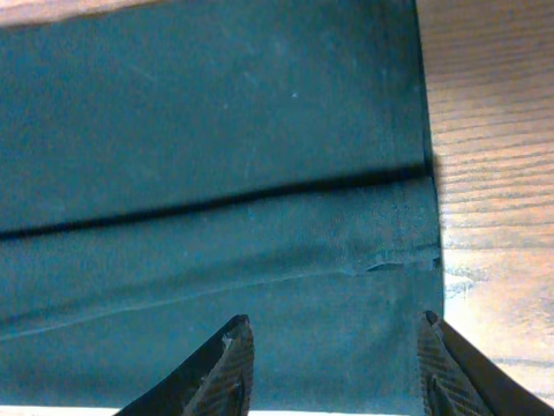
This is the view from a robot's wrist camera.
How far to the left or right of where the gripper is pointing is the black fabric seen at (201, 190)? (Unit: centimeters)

left 7.6cm

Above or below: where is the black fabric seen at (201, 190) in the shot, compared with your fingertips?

above

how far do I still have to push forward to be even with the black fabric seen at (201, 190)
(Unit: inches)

5.0in

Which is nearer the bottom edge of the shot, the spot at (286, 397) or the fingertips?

the spot at (286, 397)

